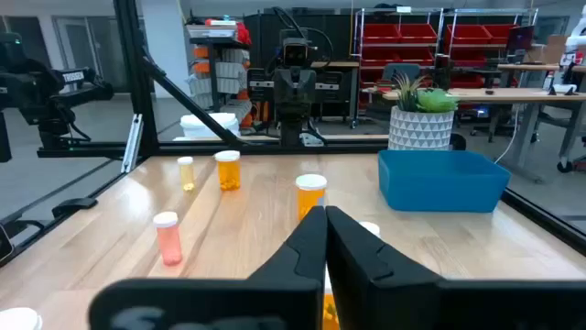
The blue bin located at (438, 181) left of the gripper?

No

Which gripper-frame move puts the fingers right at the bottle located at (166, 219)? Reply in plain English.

The TCP reaches the bottle located at (166, 219) after a tool-frame translation of 0.159 meters to the left, 0.121 meters down and 0.202 meters forward.

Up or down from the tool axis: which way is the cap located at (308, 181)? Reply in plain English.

To aim directly at the cap located at (308, 181), the end effector must shift, in its own frame, down.

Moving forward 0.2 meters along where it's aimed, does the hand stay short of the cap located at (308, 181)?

Yes

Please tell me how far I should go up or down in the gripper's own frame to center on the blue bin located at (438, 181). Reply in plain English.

The up/down move of the end effector in its own frame that lines it up with the blue bin located at (438, 181) is 0.124 meters down.

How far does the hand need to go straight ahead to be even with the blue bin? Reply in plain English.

The blue bin lies ahead of the gripper tips, along the gripper axis, by 0.318 meters.

